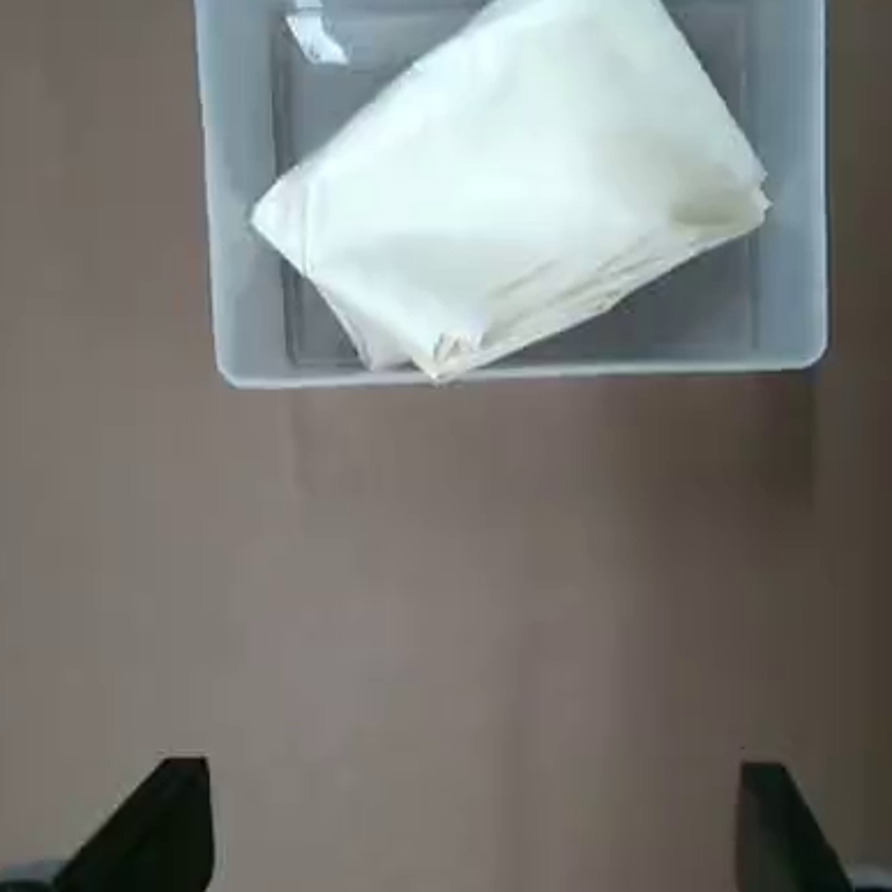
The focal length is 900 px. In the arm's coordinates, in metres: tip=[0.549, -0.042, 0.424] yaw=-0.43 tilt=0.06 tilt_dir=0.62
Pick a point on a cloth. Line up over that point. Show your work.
Cloth: pixel (556, 155)
Where the gripper would land: (506, 512)
Offset right in the image ≈ 0.028 m
Offset up in the image ≈ 0.202 m
Image right, in the arm's axes = (cos(yaw), sin(yaw)) = (cos(-0.43), sin(-0.43)) = (0.909, -0.417)
Image up, in the arm's axes = (-sin(yaw), cos(yaw)) = (0.417, 0.909)
Move = offset right × image right + offset up × image up = 0.028 × (0.909, -0.417) + 0.202 × (0.417, 0.909) = (0.110, 0.172) m
New position = tip + move = (0.549, -0.042) + (0.110, 0.172) = (0.659, 0.130) m
Distance to move = √(0.110² + 0.172²) = 0.204 m
Already lined up (within 0.02 m)? 0.204 ≥ 0.02, so no
